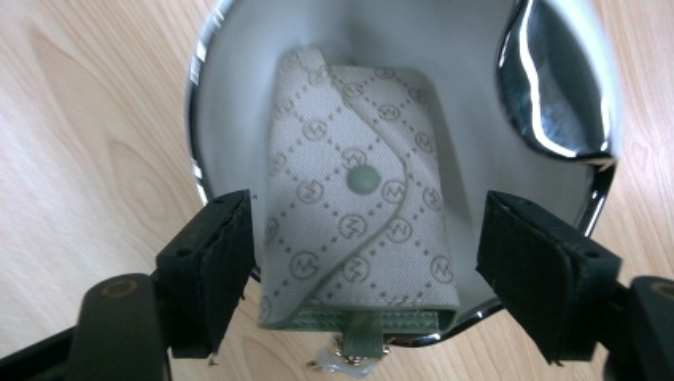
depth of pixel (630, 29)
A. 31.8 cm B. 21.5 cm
B. 21.5 cm
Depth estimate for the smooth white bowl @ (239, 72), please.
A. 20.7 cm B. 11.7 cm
B. 11.7 cm
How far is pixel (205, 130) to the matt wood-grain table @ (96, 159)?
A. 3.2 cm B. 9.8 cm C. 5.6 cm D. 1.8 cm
B. 9.8 cm
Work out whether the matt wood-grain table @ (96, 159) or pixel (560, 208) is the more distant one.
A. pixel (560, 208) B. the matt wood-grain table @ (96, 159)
B. the matt wood-grain table @ (96, 159)
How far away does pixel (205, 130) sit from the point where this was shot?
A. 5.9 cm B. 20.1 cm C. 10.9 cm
C. 10.9 cm
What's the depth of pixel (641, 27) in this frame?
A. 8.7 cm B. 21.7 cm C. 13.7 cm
B. 21.7 cm
